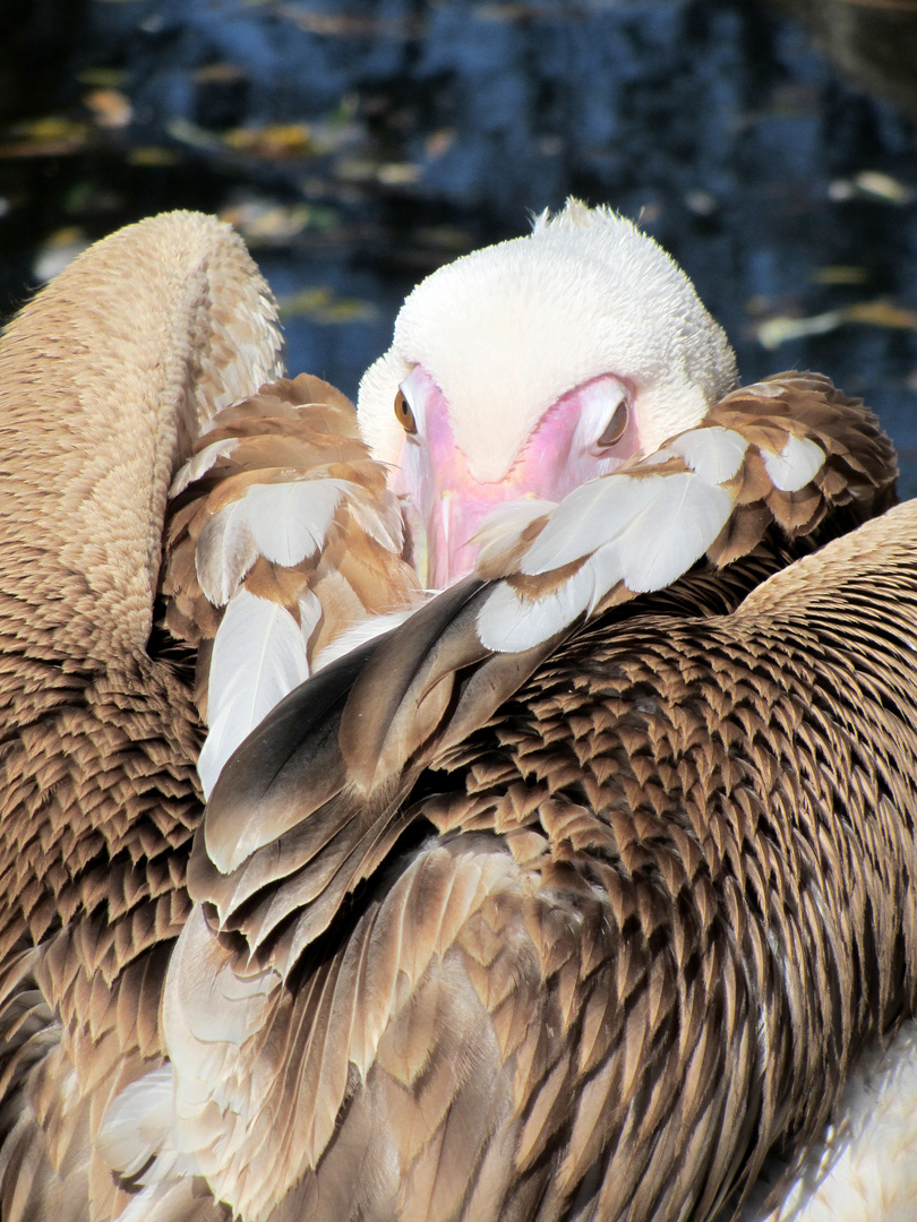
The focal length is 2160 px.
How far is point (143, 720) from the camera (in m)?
0.802
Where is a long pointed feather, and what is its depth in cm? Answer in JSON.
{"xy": [247, 676], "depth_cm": 79.4}
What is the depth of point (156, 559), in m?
0.902
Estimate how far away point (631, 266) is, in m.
1.045
